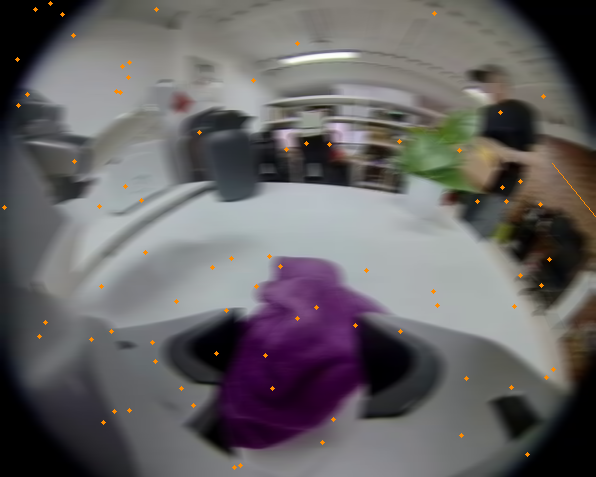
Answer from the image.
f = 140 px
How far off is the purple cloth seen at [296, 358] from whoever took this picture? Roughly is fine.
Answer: I'd estimate 82 millimeters.
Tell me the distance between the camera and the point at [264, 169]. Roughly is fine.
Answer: It's about 2020 millimeters away.
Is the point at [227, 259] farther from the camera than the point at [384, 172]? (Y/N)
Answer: N
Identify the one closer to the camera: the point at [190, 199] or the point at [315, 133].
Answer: Pretty sure it's the point at [190, 199].
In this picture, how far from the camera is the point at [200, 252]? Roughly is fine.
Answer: It's 180 millimeters away.
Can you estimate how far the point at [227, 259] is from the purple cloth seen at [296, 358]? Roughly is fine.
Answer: It comes to 137 millimeters.
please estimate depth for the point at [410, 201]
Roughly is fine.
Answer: Roughly 247 millimeters.
